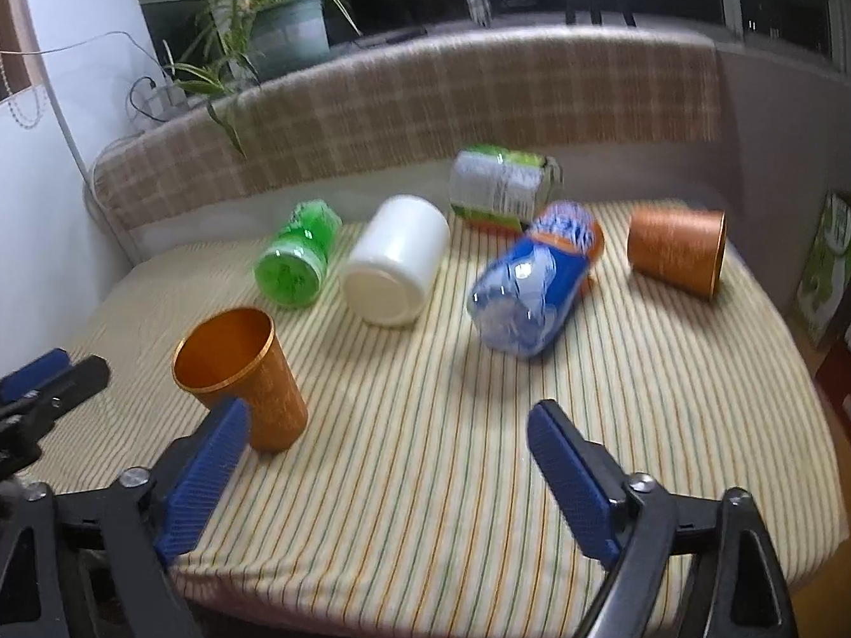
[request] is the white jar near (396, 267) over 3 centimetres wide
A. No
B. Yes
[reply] B
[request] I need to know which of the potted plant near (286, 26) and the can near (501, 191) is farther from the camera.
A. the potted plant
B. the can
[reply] A
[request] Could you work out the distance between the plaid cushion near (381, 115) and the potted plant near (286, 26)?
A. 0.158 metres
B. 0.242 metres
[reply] B
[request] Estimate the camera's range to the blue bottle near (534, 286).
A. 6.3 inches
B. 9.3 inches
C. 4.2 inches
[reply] B
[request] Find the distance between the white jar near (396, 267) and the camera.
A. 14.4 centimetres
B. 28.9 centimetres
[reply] B
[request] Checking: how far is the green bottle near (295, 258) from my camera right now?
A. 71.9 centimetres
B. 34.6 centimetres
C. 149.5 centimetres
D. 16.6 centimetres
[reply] B
